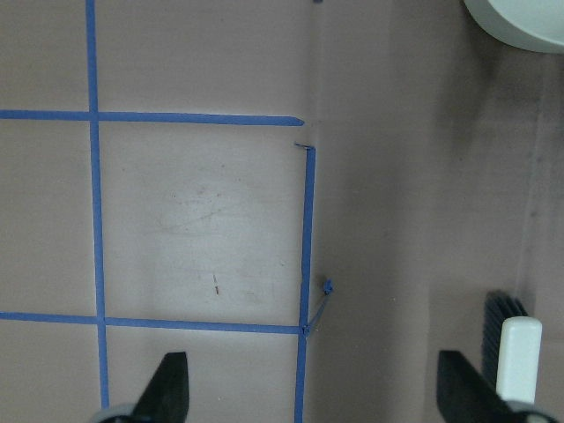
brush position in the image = (518, 352)
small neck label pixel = no small neck label visible
